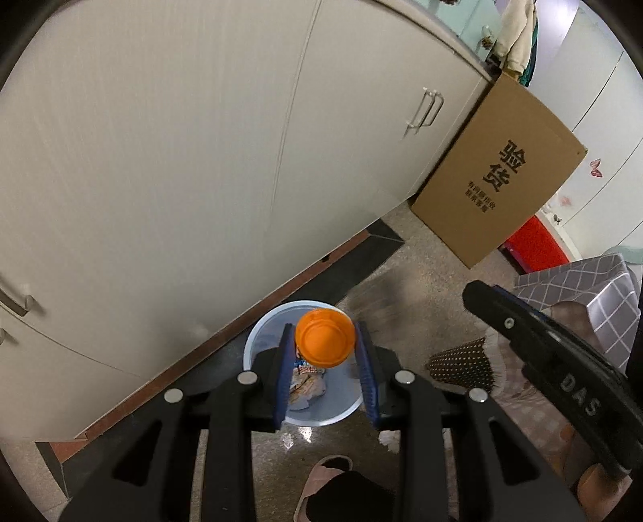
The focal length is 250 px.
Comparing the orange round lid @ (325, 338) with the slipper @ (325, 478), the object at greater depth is the slipper.
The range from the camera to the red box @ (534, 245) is 101 cm.
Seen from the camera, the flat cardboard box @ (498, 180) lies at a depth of 76 cm.
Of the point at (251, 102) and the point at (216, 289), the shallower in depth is the point at (251, 102).
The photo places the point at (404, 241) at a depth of 103 cm.
